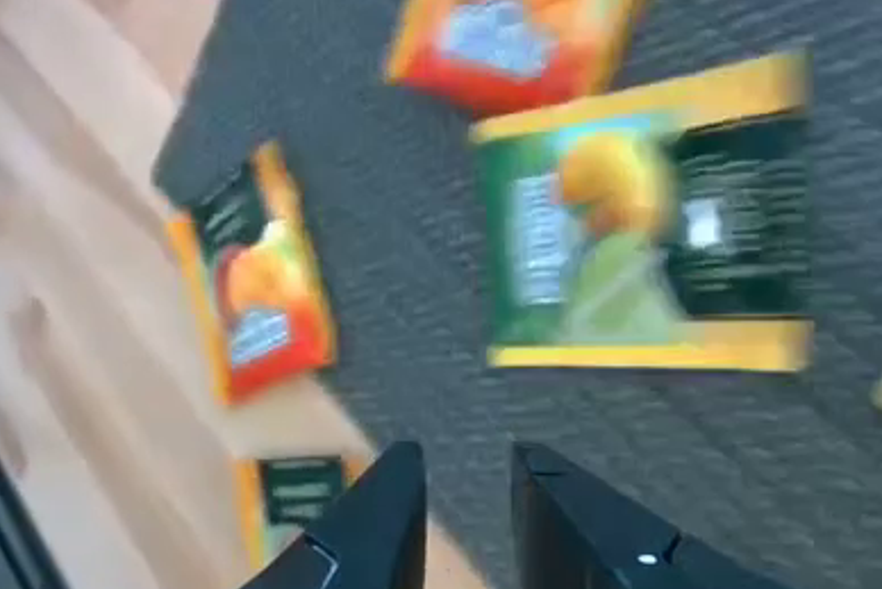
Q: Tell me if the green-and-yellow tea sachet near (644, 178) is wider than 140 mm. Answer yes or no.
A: No.
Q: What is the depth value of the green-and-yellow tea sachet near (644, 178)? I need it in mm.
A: Looks like 174 mm.
